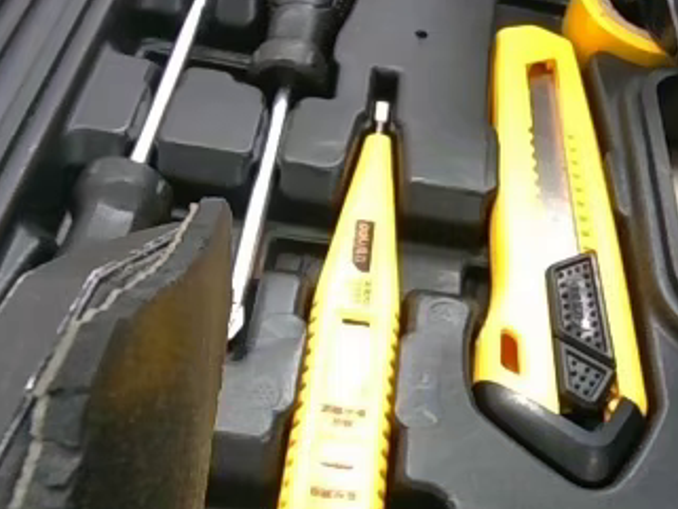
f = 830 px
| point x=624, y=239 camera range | 19.3 cm. |
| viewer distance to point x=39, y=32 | 20.9 cm. |
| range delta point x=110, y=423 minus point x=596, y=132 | -15.6 cm. |
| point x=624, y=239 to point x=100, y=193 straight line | 11.8 cm. |
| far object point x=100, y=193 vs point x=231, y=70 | Point x=231, y=70. |
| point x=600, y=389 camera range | 15.9 cm. |
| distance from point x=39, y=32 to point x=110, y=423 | 16.5 cm. |
